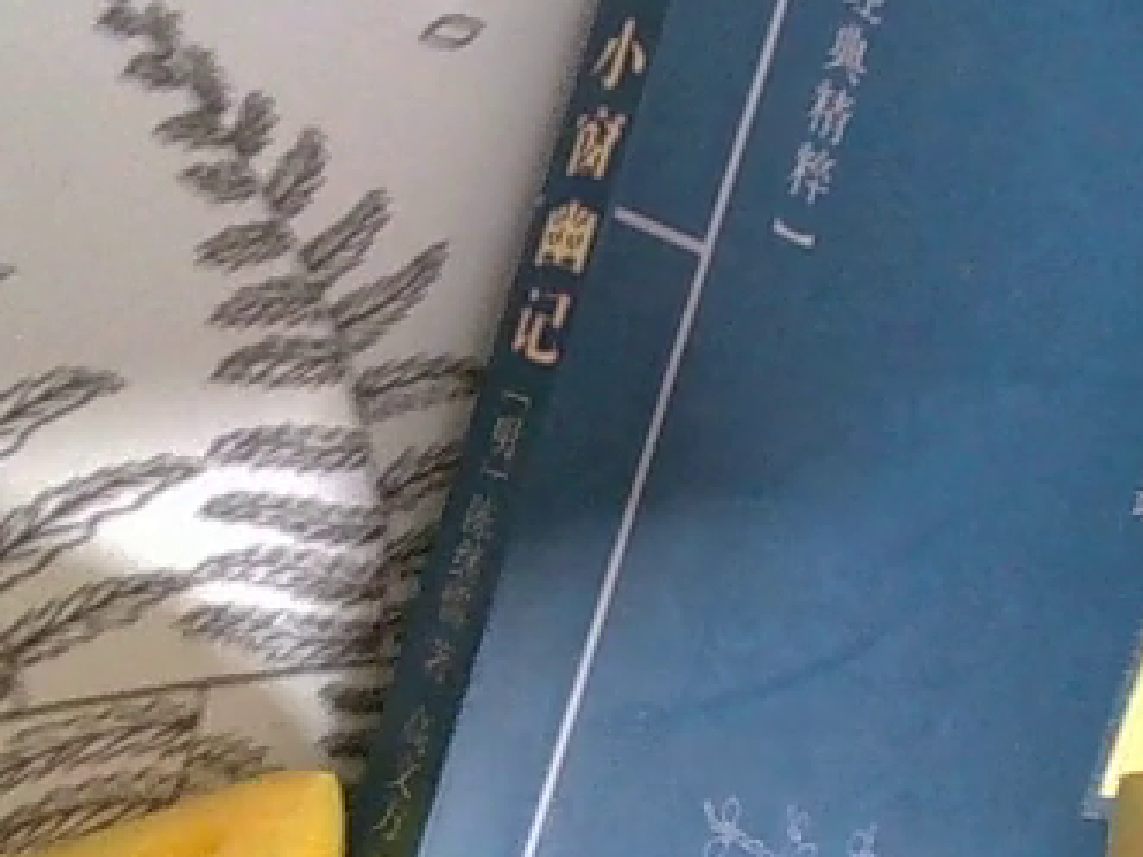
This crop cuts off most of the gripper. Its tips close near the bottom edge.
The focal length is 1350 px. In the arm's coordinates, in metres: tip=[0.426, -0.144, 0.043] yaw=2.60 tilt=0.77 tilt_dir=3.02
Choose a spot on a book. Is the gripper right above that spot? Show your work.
Book: pixel (982, 485)
Where the gripper would land: (623, 768)
Error right in the image ≈ 0.041 m
Error up in the image ≈ 0.014 m
Image right, in the arm's axes = (cos(yaw), sin(yaw)) = (cos(2.60), sin(2.60)) = (-0.857, 0.516)
Image up, in the arm's axes = (-sin(yaw), cos(yaw)) = (-0.516, -0.857)
Move = error right * image right + error up * image up = 0.041 * (-0.857, 0.516) + 0.014 * (-0.516, -0.857) = (-0.042, 0.009) m
Target = tip + move = (0.426, -0.144) + (-0.042, 0.009) = (0.384, -0.135) m
Distance to move = sqrt((-0.042)^2 + 0.009^2) = 0.043 m
Lined up (within 0.02 m)? 0.043 >= 0.02, so no
